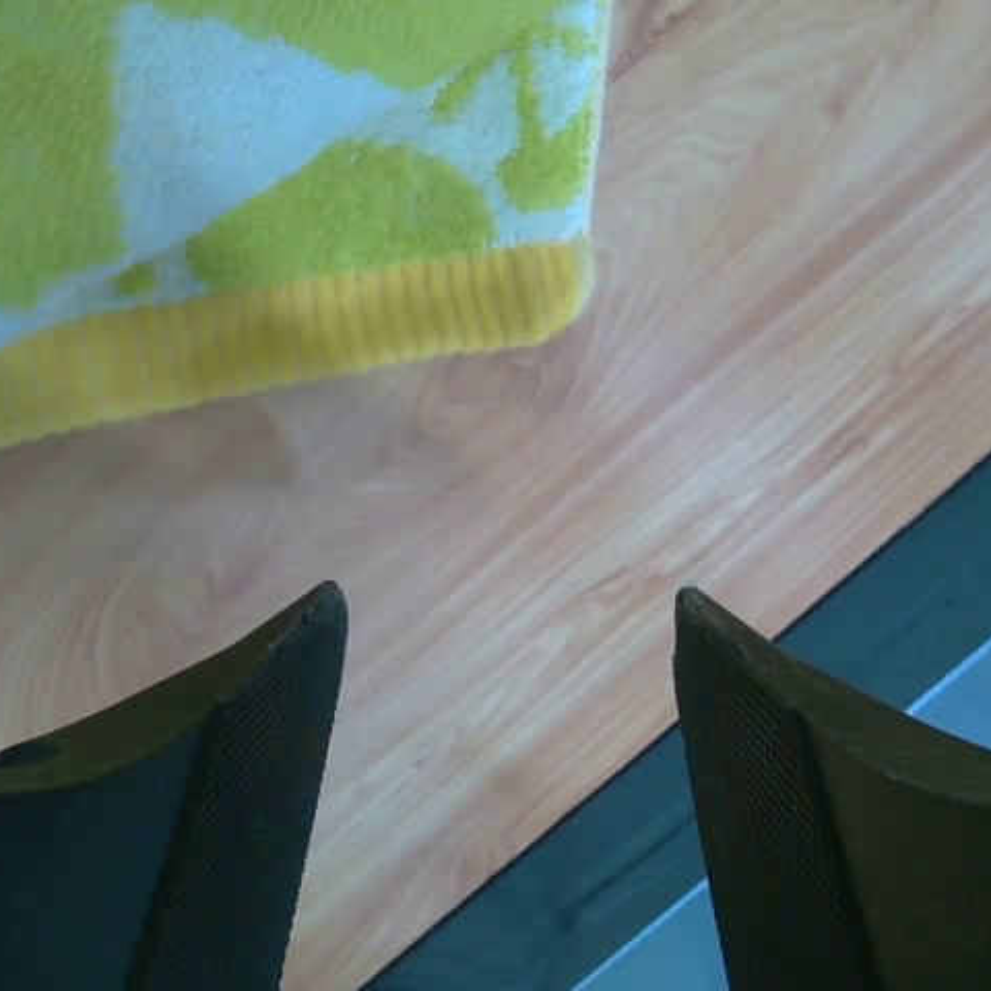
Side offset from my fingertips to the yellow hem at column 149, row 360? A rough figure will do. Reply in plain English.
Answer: Something like 0.06 m left.
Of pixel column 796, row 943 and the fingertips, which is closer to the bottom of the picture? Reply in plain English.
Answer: Pixel column 796, row 943 is closer to the bottom edge than the fingertips.
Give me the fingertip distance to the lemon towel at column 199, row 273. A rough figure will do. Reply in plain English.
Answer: roughly 0.08 m
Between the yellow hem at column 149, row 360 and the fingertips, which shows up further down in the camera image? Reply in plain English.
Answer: The fingertips are further down in the camera image.
